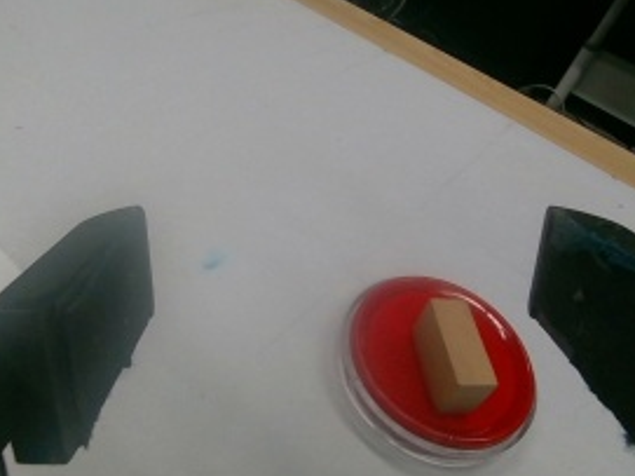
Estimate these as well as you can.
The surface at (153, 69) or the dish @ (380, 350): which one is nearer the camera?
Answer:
The dish @ (380, 350).
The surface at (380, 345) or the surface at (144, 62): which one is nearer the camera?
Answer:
The surface at (380, 345).
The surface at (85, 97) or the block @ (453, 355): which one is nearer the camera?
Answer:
The block @ (453, 355).
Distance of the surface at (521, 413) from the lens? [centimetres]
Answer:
19.5 centimetres.
